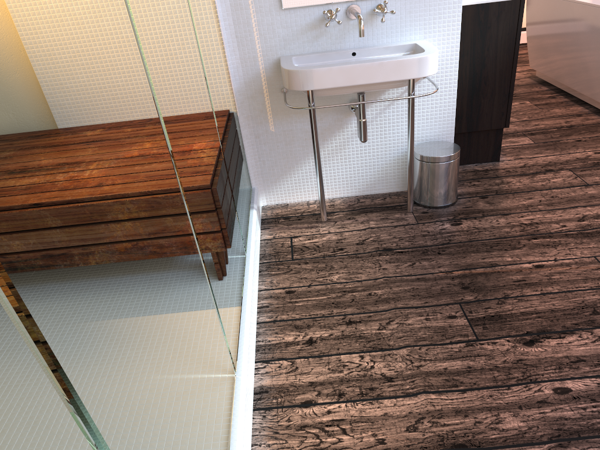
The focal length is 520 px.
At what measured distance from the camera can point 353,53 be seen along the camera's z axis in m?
2.32

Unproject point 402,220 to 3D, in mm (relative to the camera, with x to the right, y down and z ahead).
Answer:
(494, -124, 2496)

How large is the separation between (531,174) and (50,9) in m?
2.65

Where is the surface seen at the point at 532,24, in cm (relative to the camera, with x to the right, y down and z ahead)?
(185, -176, 413)

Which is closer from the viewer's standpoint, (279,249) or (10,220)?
(10,220)

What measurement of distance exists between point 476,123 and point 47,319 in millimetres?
2708

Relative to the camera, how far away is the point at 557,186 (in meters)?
2.64

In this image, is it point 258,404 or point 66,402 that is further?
point 258,404

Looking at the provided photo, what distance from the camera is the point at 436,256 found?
7.21ft

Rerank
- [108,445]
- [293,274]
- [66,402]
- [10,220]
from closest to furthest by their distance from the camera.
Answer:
[10,220], [66,402], [108,445], [293,274]

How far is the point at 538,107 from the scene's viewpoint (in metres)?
3.71

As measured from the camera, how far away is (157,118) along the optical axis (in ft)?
3.39

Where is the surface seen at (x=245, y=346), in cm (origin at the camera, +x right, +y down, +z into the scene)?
(-17, 32, 166)

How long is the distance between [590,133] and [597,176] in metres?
0.65

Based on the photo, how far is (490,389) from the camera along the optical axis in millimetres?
1568

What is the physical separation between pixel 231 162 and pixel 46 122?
1.46 m

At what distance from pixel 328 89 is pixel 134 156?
146cm

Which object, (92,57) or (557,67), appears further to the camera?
(557,67)

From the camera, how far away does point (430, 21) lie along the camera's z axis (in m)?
2.30

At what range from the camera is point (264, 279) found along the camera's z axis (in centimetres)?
218

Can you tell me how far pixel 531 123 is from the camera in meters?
3.45

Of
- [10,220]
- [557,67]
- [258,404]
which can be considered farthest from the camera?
[557,67]

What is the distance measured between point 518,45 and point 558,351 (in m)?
1.67
